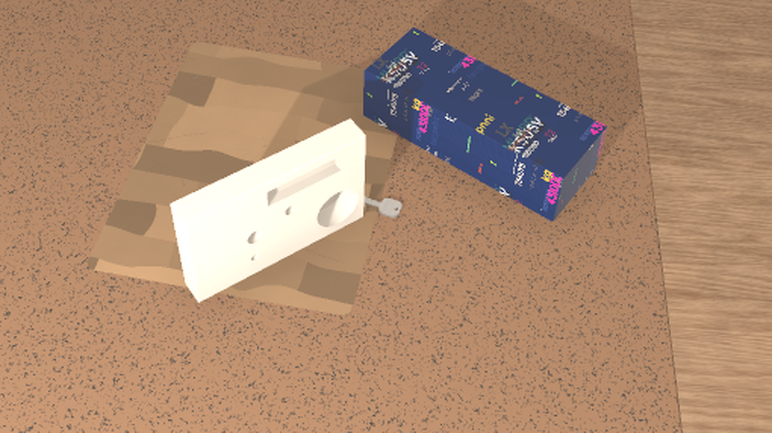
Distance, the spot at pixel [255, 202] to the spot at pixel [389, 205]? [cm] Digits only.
17.8
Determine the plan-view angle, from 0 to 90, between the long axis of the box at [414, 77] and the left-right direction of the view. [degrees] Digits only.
36
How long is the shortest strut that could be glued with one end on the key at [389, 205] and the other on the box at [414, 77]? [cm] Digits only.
7.6
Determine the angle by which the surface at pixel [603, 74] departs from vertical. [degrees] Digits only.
90
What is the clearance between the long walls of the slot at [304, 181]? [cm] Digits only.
2.0
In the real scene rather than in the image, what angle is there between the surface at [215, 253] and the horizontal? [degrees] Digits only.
90
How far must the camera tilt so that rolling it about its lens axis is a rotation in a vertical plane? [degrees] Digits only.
52
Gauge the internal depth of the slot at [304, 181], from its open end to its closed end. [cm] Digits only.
1.0
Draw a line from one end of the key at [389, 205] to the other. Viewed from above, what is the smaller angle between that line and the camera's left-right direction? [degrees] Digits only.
21
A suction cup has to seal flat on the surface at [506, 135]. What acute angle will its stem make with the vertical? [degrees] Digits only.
1
